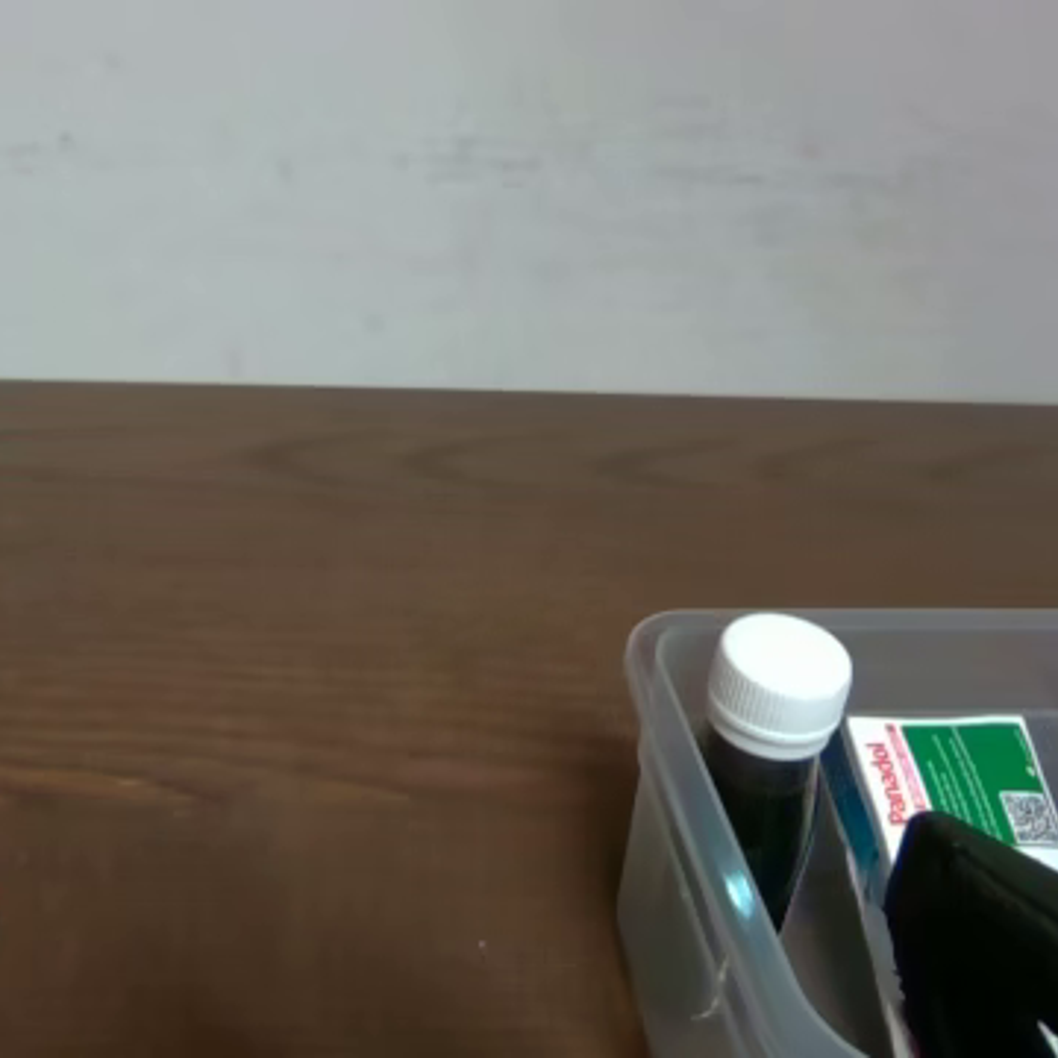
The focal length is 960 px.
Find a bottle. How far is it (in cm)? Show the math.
Location: (783, 665)
Endpoints: (699, 751), (816, 780)
Apparent size = √((816 - 699)² + (780 - 751)²) = 121 px
Physical size ≈ 2.6 cm
Depth = focal length × physical size / apparent size = 960 × 2.6 / 121 = 20.6 cm
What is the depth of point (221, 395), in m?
0.601
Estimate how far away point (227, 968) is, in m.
0.269
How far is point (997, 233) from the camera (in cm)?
57.7
